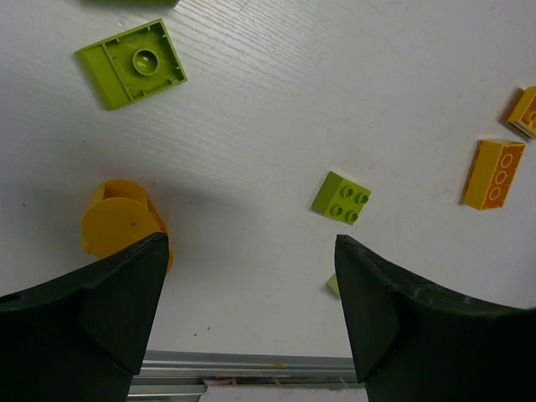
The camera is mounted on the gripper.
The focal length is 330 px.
Advising a photographer using on-camera flash on two matching objects: which risks being overexposed, the orange lego located at 497,159 or the green lego located at 131,66?

the green lego

To drag a cursor across this photo from the green lego located at 131,66 to the orange lego located at 497,159, which way would you move the mouse, left or right?

right

If a laser pointer held at the orange lego located at 497,159 put its dot on the green lego located at 131,66, in which direction across the image was it shining, right or left?

left

If the gripper always grabs whichever remaining object is closest to the camera, would it grab the orange lego located at 497,159 later than the green lego located at 131,66?

yes

